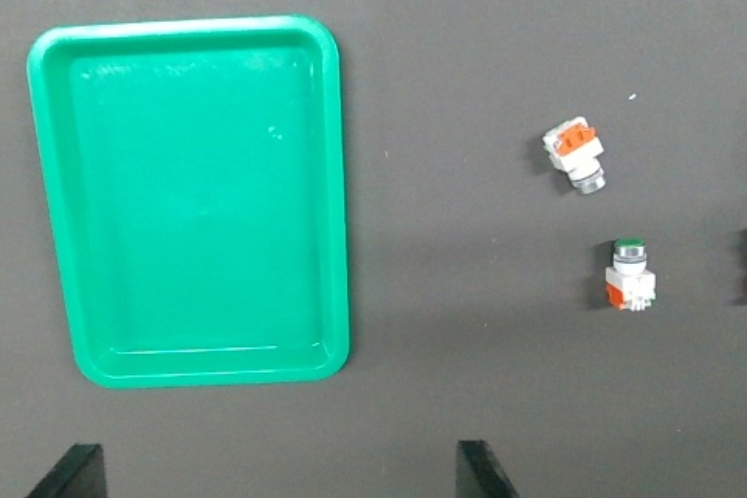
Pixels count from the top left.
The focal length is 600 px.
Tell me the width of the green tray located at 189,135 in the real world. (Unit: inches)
About 10.3 inches across.
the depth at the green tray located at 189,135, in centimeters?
Maybe 54.5 centimeters.
